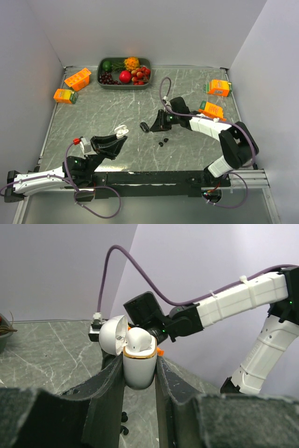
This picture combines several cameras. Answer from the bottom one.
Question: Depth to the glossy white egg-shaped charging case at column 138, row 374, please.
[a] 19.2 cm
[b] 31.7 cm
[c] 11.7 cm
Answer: [c] 11.7 cm

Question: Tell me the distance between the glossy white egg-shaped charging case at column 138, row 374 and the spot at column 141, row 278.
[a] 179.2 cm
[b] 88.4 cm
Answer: [b] 88.4 cm

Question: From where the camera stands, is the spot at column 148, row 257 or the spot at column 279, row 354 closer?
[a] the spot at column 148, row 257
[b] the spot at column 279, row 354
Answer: [b] the spot at column 279, row 354

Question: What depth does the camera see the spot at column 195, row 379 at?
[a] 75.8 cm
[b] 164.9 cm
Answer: [a] 75.8 cm

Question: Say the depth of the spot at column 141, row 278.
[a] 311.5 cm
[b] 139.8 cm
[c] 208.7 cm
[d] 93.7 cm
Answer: [d] 93.7 cm

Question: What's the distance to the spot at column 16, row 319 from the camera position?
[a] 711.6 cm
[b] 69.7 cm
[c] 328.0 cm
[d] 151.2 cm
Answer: [b] 69.7 cm

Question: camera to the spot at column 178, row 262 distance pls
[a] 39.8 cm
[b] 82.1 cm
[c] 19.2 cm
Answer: [b] 82.1 cm

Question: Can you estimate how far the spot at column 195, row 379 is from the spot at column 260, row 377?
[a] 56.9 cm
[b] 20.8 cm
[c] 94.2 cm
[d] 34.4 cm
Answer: [d] 34.4 cm

